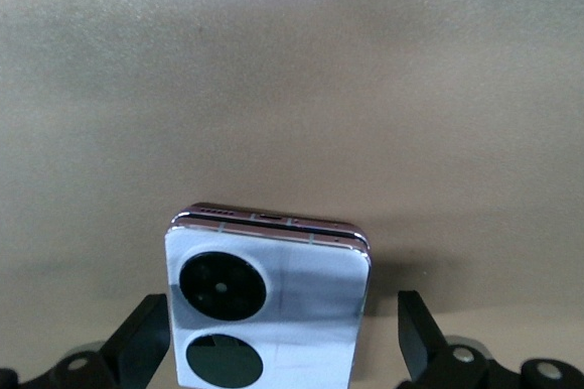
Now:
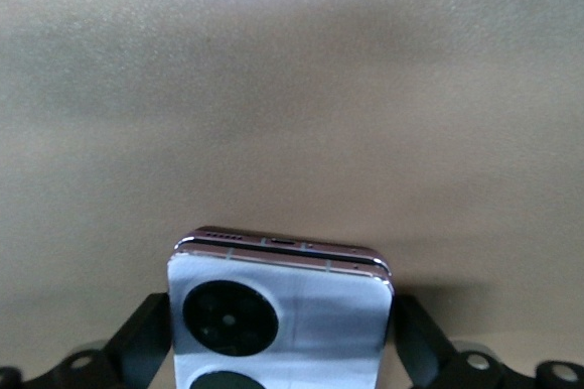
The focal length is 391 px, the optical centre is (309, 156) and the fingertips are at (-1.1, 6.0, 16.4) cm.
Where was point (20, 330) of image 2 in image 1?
[31, 297]
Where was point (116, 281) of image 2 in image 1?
[118, 253]
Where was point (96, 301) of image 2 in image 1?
[99, 272]
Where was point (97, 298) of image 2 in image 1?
[100, 269]
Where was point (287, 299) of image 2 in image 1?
[274, 268]
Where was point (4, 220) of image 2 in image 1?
[13, 196]
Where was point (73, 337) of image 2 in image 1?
[79, 304]
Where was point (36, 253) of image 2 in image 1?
[44, 227]
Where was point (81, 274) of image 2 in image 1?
[85, 246]
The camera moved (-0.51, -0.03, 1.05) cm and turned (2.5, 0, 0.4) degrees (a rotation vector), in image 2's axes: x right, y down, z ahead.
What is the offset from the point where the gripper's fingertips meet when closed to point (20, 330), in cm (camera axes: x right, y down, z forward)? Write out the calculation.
In image 1: (31, 297)
Lens distortion: small
Corrected for the turn = (31, 297) rotated by (-2.5, 0, -0.4) degrees = (27, 319)
Shift in y = 319 - 330 = -11 px
Pixels from centre = 319 - 156 = 163 px
Depth = (focal length · move down - pixels from centre · move ahead) / shift = (391 · (-0.03) - 163 · 1.05) / (-11) = (-11.73 - 171.15) / (-11) = -182.88 / (-11) = 16.6 cm
Right of the camera = (x - centre x) · depth / focal length = (20 - 309) · 16.6 / 391 = -12.3 cm
Down from the camera = (y - centre y) · depth / focal length = (330 - 156) · 16.6 / 391 = 7.4 cm
Offset = (right, down, depth) - fingertips = (-12.3, 7.4, 16.6) - (-1.1, 6.0, 16.4) = (-11.2, 1.4, 0.2) cm
Between the fingers? no
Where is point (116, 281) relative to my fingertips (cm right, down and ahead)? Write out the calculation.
In image 1: (118, 253)
Lens distortion: small
Corrected for the turn = (118, 253) rotated by (-2.5, 0, -0.4) degrees = (116, 273)
Shift in y = 273 - 281 = -8 px, too small to triangulate
Depth ≈ 15.1 cm
Right of the camera = (x - centre x) · depth / focal length = (116 - 309) · 15.1 / 391 = -7.5 cm
Down from the camera = (y - centre y) · depth / focal length = (281 - 156) · 15.1 / 391 = 4.8 cm
Offset = (right, down, depth) - fingertips = (-7.5, 4.8, 15.1) - (-1.1, 6.0, 16.4) = (-6.4, -1.2, -1.3) cm
Between the fingers? no
